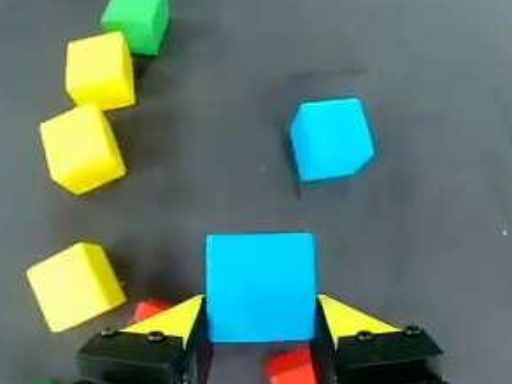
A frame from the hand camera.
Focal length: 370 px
Is the yellow cube at [74, 283] less or more of a hazard to an arm working on the right side of the view than to one on the left?
a: more
b: less
b: less
If you rotated this photo by 180 degrees, would the green cube at [135, 11] be the lower of the two, compared with the gripped blue cube at [260, 276]?
a: no
b: yes
b: yes
Looking from the camera, on which side of the gripped blue cube at [260, 276] would you find the green cube at [135, 11], left or right?
a: left
b: right
a: left
Which image half, left or right, should the arm drop a lid in so it is on the other side from the green cube at [135, 11]?
a: left
b: right
b: right
After rotating the image a quarter turn to the left, would the yellow cube at [74, 283] sit below or above the gripped blue cube at [260, 276]?
a: above
b: below
b: below
